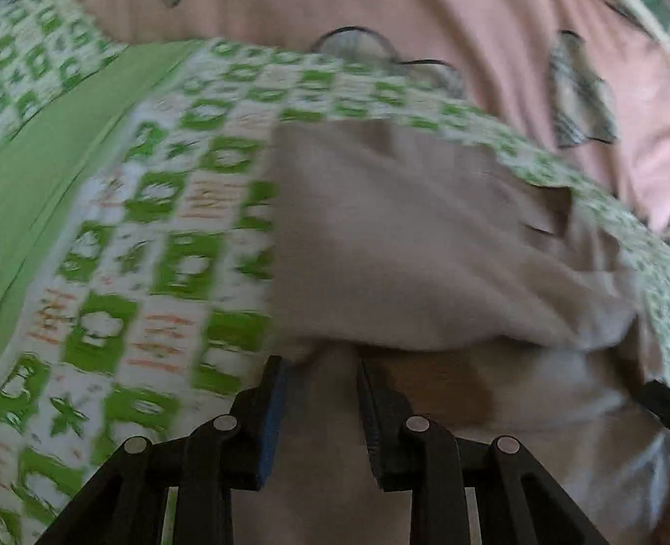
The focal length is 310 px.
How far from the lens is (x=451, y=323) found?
14.1 cm

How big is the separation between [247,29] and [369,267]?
356 mm

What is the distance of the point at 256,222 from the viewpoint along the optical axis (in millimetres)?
182

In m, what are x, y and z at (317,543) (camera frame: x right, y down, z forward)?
(-0.006, 0.111, 0.089)

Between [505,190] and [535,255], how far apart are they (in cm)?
9.9

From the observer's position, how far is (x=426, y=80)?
1.068ft

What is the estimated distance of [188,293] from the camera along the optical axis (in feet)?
0.490

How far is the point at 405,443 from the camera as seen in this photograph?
0.071 m

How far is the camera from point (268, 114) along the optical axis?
0.235 m

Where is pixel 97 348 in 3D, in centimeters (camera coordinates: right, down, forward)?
(-12.1, 3.7, 11.8)

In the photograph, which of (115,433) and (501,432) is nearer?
(115,433)

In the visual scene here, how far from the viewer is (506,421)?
13.1cm

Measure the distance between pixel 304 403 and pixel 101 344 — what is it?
4.27 inches

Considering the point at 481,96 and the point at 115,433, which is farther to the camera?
the point at 481,96

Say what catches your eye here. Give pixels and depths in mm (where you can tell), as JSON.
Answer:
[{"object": "sheet", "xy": [154, 251], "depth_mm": 157}, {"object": "sweater", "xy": [426, 251], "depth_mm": 159}, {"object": "plain green strip", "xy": [5, 211]}]

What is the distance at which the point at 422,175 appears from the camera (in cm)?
21.2

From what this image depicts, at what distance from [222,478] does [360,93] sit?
0.342 meters

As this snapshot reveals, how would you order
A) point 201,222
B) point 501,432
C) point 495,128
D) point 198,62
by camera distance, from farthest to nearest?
point 495,128 > point 198,62 > point 201,222 > point 501,432
